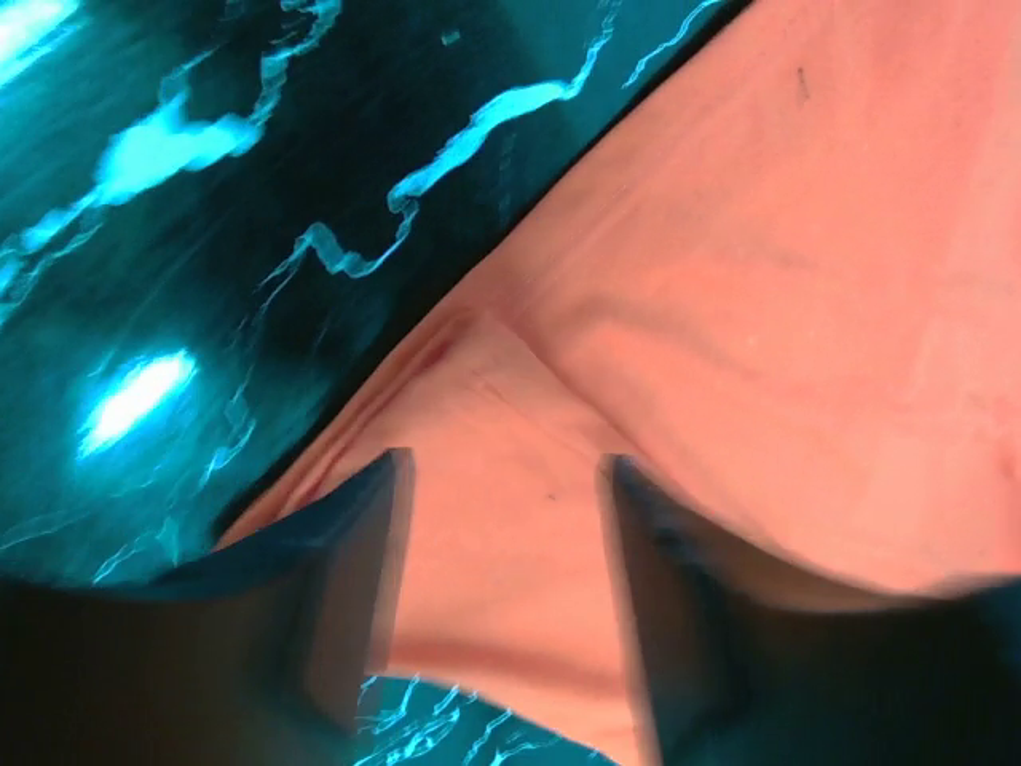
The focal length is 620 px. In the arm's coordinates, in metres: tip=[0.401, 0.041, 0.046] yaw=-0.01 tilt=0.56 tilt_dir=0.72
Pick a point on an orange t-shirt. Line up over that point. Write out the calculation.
Orange t-shirt: at (750, 288)
Going straight down, the gripper lands at: (458, 406)
Gap right in the picture ≈ 0.098 m
Gap up in the picture ≈ 0.024 m
Picture right, in the arm's axes = (cos(yaw), sin(yaw)) = (cos(-0.01), sin(-0.01)) = (1.000, -0.010)
Picture up, in the arm's axes = (-sin(yaw), cos(yaw)) = (0.010, 1.000)
Move = gap right × picture right + gap up × picture up = 0.098 × (1.000, -0.010) + 0.024 × (0.010, 1.000) = (0.098, 0.023) m
Goal = tip + move = (0.401, 0.041) + (0.098, 0.023) = (0.499, 0.064) m
Distance to move = √(0.098² + 0.023²) = 0.101 m
Lined up already (within 0.02 m)? 0.101 ≥ 0.02, so no
